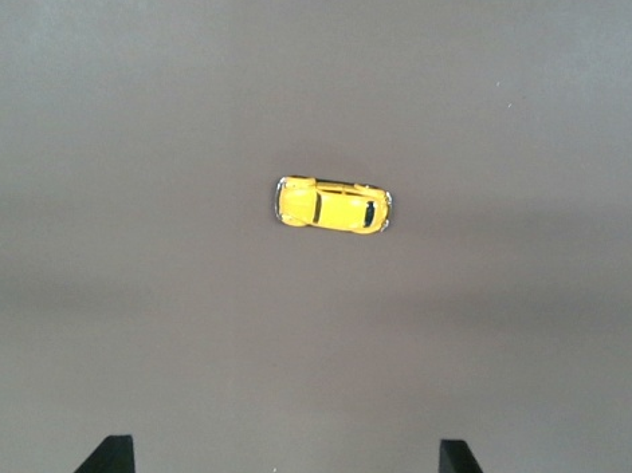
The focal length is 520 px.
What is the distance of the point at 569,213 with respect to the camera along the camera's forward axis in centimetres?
52.6

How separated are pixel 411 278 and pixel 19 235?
0.406 meters

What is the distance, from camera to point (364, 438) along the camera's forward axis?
0.600 m

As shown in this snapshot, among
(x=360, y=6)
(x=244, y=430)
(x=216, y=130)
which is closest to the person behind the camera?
(x=360, y=6)

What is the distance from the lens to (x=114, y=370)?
1.885ft

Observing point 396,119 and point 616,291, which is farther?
point 616,291

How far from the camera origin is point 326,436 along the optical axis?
0.599 meters

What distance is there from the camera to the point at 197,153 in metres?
0.511

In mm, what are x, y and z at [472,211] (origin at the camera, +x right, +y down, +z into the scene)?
(159, -26, 526)

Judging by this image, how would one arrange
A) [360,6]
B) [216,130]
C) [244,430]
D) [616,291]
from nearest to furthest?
[360,6] < [216,130] < [616,291] < [244,430]

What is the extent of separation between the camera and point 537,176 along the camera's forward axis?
51.6 cm

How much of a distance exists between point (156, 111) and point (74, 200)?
124 mm

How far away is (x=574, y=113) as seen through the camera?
0.499m

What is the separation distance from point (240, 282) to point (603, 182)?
0.383 metres

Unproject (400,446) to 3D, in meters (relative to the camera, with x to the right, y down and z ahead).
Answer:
(0.100, 0.251, 0.603)

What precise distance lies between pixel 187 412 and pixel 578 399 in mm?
454

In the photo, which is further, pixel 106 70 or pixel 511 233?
pixel 511 233

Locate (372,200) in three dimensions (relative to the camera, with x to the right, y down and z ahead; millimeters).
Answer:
(54, -34, 496)

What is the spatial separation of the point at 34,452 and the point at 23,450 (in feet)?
0.041

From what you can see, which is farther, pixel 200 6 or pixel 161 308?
pixel 161 308

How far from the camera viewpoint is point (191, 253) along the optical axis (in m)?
0.538

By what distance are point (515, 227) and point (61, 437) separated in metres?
0.566

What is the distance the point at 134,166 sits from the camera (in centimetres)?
51.4
